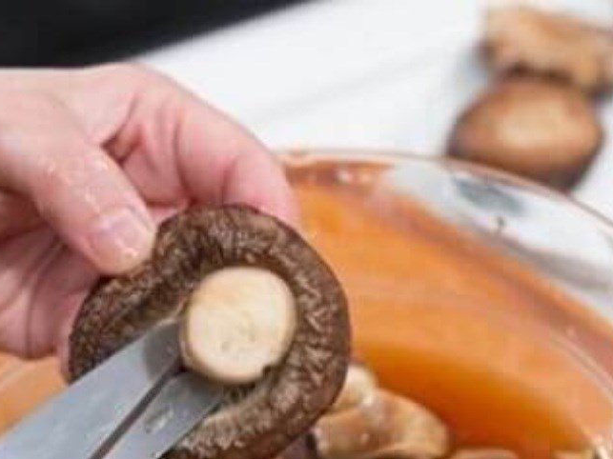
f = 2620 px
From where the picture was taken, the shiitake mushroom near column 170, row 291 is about 59.8 cm away.
